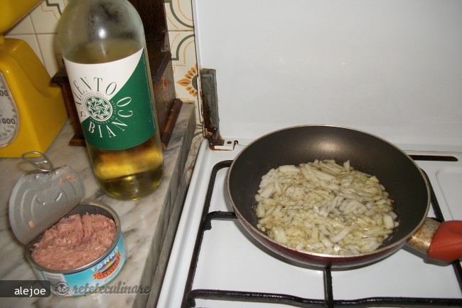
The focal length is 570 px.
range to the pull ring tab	19.9 inches
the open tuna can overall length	4.7 inches
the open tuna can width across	3.0 inches
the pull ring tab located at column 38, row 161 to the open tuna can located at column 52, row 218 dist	2.6 inches
